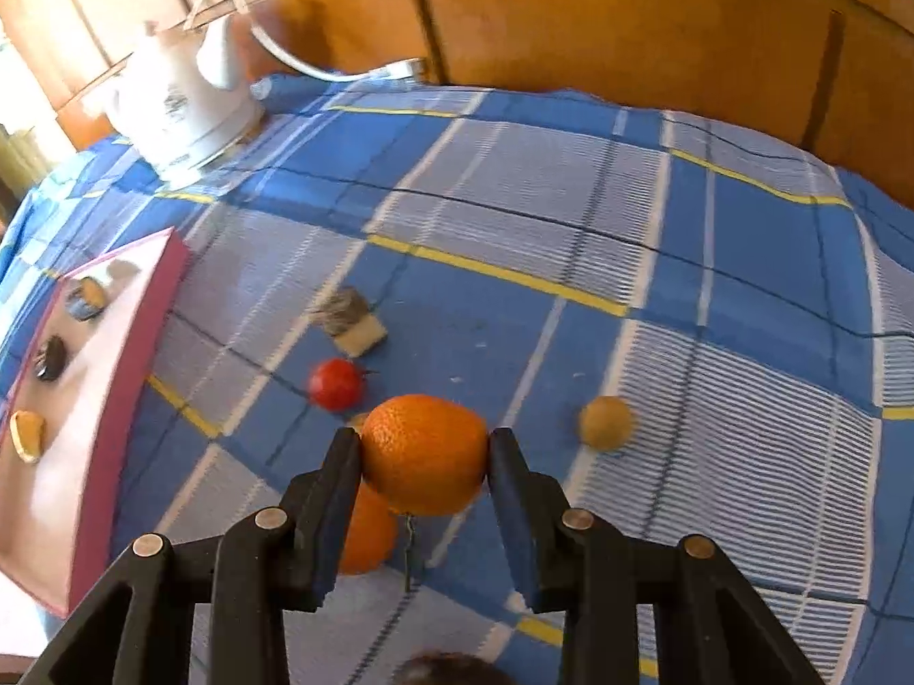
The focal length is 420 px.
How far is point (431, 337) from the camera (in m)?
0.218
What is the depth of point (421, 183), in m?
0.288
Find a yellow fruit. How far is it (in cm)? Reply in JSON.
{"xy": [606, 421], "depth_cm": 15.7}
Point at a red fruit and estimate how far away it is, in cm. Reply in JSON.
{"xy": [334, 384], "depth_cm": 19.2}
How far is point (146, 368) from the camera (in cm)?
24.5
